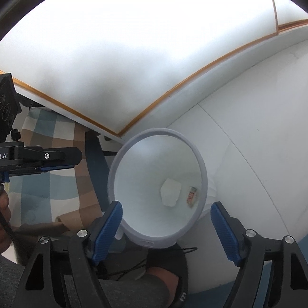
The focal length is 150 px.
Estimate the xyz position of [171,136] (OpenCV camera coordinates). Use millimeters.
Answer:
(31, -30, 250)

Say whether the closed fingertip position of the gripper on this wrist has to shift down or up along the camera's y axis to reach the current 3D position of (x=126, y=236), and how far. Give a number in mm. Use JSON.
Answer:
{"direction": "down", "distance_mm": 130}

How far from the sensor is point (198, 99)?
1.543ft

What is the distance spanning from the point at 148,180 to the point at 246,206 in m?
0.270

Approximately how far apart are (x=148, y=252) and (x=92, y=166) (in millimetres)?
296

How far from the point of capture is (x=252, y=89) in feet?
1.272

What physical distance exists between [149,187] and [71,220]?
0.226 metres

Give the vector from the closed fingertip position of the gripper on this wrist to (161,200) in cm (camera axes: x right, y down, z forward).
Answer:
(0.9, 8.8, 27.9)

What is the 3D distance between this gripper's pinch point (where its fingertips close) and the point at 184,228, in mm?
72

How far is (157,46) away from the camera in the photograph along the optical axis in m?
0.282

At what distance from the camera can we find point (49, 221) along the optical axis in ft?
0.594

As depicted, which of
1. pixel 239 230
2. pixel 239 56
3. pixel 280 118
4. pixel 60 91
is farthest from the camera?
pixel 239 56

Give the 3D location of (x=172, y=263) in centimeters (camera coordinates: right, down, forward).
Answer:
(4.6, 29.8, 31.4)

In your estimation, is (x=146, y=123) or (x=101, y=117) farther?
(x=146, y=123)

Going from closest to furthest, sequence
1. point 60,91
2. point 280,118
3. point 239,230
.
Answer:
point 239,230, point 60,91, point 280,118

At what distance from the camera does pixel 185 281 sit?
286 millimetres

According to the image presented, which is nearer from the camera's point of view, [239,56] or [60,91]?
[60,91]

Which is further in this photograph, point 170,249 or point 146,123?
point 146,123

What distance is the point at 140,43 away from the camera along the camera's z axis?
263 mm

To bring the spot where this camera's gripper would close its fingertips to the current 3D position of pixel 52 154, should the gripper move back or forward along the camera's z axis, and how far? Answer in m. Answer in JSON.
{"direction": "back", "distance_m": 0.019}

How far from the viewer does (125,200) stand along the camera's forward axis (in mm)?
298

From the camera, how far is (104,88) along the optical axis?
327mm

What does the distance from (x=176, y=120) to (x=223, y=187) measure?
0.286 meters

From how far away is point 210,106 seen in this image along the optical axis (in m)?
0.460

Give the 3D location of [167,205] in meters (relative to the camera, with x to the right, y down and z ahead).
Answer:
(0.037, 0.147, 0.398)

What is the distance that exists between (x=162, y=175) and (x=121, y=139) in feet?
0.643

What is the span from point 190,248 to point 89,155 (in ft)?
1.323
